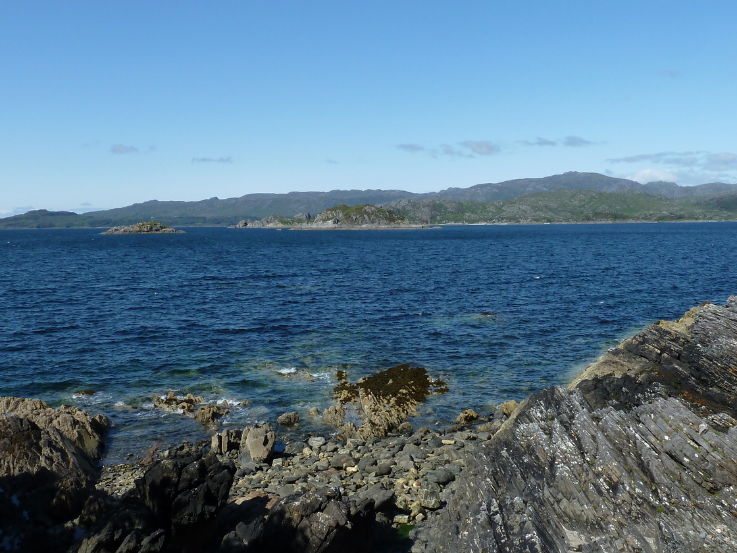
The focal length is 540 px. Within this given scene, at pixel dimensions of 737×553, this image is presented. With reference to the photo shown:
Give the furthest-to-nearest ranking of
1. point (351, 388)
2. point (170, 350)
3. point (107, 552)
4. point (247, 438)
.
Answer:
1. point (170, 350)
2. point (351, 388)
3. point (247, 438)
4. point (107, 552)

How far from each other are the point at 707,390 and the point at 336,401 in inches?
947

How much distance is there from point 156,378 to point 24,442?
18.4 meters

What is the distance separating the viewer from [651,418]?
868 inches

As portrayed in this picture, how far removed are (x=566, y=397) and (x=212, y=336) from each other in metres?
40.8

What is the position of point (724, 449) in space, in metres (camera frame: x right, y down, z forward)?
(12.60, 6.12, 19.76)

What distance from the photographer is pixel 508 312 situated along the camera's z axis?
68836 millimetres

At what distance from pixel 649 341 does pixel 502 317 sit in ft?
83.1

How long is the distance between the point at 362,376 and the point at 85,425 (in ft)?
66.9

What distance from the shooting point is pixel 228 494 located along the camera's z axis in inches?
856

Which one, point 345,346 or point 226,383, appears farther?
point 345,346

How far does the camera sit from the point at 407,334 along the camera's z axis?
57322 mm

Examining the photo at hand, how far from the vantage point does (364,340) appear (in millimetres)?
55659

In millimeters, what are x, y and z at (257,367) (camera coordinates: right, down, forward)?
(-9600, 7793, 46463)

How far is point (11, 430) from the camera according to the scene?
2512cm

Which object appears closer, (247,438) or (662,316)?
(247,438)

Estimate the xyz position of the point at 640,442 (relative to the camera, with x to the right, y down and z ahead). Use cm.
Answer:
(1028, 629, 2100)

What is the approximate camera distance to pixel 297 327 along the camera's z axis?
6124cm

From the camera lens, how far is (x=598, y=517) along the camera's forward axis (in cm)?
1907

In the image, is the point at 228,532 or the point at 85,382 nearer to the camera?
the point at 228,532

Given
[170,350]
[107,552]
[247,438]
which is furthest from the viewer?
[170,350]

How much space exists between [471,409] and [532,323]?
28.5 meters

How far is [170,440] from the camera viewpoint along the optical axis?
106 feet
